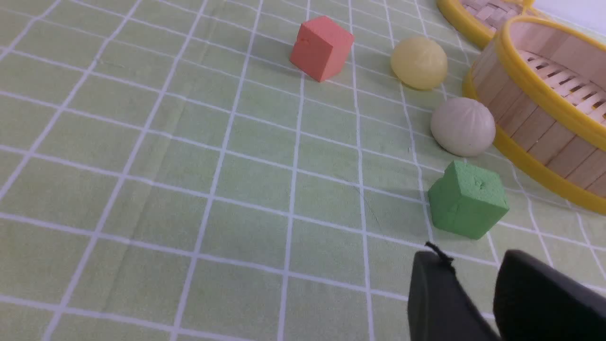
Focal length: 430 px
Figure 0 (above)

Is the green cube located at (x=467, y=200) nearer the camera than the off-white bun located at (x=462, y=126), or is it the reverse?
the green cube

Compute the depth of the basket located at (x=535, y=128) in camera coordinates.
13.9 in

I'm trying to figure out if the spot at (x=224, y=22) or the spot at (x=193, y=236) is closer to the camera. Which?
the spot at (x=193, y=236)

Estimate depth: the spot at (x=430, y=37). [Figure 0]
19.7 in

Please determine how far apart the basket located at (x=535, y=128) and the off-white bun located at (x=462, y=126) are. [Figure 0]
2.6 in

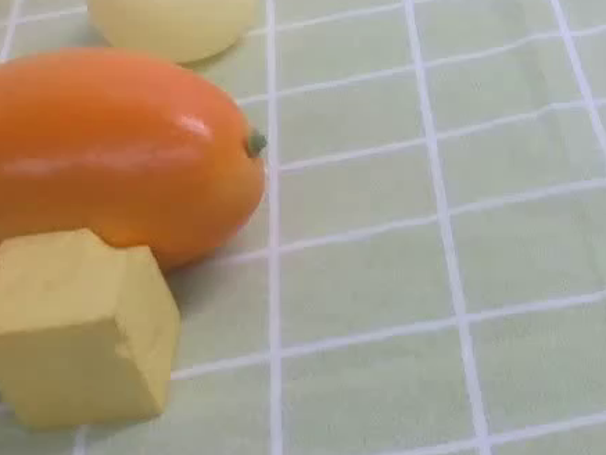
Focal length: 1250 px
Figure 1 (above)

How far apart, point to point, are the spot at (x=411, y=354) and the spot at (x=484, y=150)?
3.2 in

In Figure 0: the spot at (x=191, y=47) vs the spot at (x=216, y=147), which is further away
the spot at (x=191, y=47)

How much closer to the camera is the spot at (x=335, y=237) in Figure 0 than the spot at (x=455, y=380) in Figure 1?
2.2 in

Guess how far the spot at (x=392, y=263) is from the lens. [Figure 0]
9.9 in

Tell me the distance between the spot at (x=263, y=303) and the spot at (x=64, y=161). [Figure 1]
2.5 in

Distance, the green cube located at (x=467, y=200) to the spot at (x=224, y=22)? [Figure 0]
9.7 in

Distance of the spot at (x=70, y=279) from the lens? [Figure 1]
12.5 in

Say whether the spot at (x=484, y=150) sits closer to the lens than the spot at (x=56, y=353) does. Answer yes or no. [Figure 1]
no

